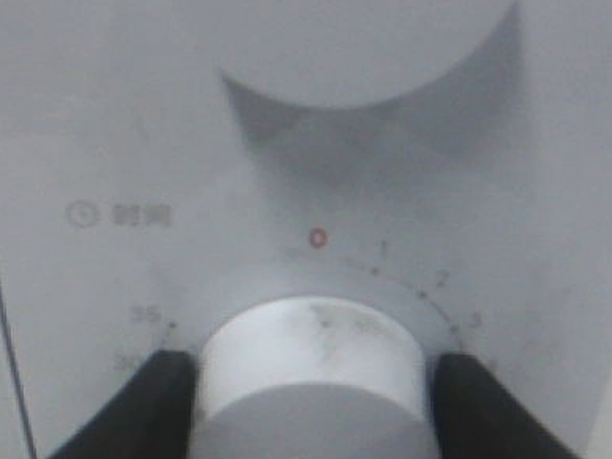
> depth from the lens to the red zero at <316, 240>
~11.0 centimeters
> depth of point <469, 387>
~10.7 centimeters
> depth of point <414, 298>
~11.5 centimeters
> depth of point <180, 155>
~10.3 centimeters
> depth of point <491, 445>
~9.3 centimeters
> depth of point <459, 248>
~11.1 centimeters
